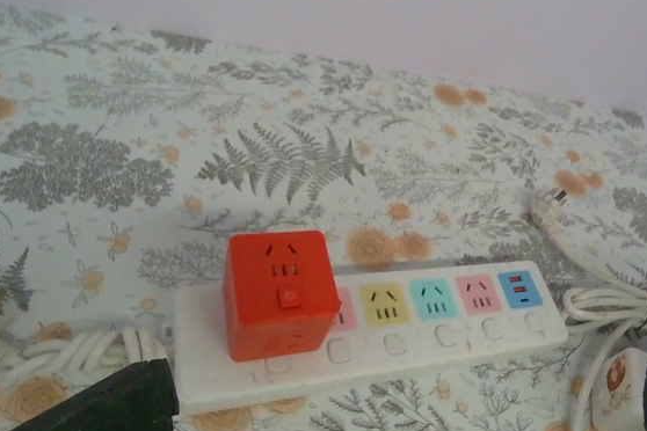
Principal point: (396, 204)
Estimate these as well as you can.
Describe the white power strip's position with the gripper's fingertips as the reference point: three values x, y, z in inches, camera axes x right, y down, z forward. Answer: (0.9, 2.1, 11.3)
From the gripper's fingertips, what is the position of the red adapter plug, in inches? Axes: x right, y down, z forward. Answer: (-2.7, 0.5, 7.8)
